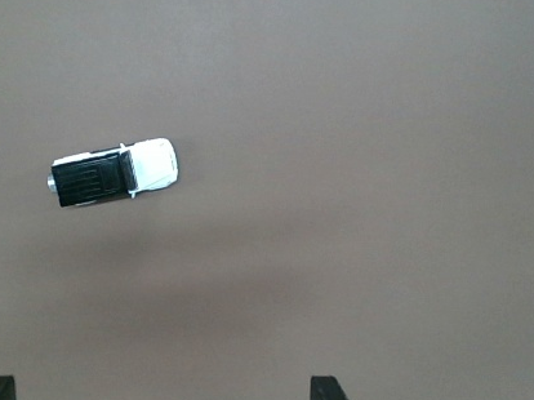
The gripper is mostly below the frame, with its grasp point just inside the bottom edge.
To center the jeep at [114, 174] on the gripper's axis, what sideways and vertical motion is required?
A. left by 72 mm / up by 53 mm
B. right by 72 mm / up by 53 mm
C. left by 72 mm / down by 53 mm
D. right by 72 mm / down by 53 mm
A
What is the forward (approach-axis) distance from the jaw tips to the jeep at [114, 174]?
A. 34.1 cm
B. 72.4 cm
A
